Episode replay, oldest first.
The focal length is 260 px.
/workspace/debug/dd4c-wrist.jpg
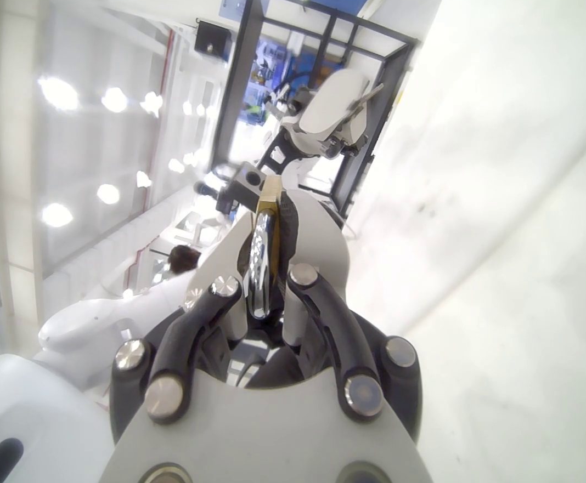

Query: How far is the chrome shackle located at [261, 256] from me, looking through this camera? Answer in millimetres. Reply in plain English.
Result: Relative to the camera, the chrome shackle located at [261, 256] sits at a depth of 105 mm.
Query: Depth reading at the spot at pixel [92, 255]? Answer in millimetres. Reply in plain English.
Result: The depth of the spot at pixel [92, 255] is 4720 mm.
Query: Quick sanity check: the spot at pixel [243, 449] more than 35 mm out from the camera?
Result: Yes
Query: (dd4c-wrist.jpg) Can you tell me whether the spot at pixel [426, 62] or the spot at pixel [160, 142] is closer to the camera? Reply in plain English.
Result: For the spot at pixel [426, 62] versus the spot at pixel [160, 142], closer to the camera is the spot at pixel [426, 62].
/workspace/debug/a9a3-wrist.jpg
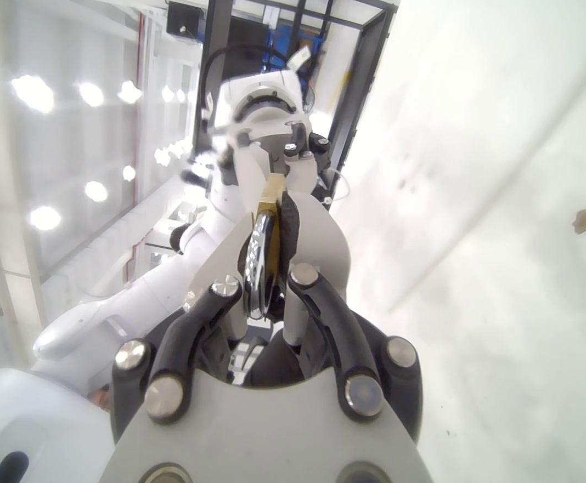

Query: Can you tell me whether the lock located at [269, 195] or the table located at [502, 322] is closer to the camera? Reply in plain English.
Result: The lock located at [269, 195] and the table located at [502, 322] differ in depth, and the closer of them is the lock.
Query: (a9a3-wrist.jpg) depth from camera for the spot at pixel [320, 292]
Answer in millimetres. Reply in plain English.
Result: The distance from the camera to the spot at pixel [320, 292] is 86 mm.
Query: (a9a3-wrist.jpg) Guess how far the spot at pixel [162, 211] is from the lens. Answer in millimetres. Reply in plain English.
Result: The spot at pixel [162, 211] lies at roughly 5938 mm from the camera.
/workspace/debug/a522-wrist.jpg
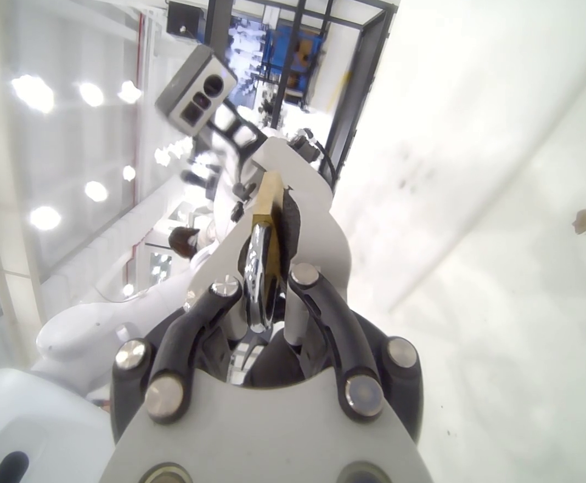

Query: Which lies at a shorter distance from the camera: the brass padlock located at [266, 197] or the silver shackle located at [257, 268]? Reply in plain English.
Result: Looking at the brass padlock located at [266, 197] and the silver shackle located at [257, 268], the camera sits closer to the silver shackle.
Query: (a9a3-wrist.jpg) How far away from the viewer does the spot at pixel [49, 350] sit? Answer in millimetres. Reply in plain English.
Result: Seen from the camera, the spot at pixel [49, 350] lies at a depth of 335 mm.
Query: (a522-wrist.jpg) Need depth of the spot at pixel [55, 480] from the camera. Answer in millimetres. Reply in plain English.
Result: Seen from the camera, the spot at pixel [55, 480] lies at a depth of 226 mm.
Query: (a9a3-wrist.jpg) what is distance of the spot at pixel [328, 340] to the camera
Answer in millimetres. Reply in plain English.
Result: Along the camera's viewing axis, the spot at pixel [328, 340] is 74 mm out.
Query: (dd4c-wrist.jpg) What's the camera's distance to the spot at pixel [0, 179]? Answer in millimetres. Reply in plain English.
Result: In camera coordinates, the spot at pixel [0, 179] has a depth of 3116 mm.
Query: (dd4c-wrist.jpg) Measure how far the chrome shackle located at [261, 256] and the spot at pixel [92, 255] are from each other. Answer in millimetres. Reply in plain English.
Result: Measured point to point, the chrome shackle located at [261, 256] and the spot at pixel [92, 255] are 5975 mm apart.
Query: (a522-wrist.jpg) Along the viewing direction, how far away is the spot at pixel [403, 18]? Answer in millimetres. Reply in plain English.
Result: The camera sees the spot at pixel [403, 18] at a depth of 379 mm.
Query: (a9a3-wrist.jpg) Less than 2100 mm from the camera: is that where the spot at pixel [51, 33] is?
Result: No
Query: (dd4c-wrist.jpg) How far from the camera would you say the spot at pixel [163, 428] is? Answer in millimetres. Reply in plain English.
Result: The scene depth at the spot at pixel [163, 428] is 57 mm.
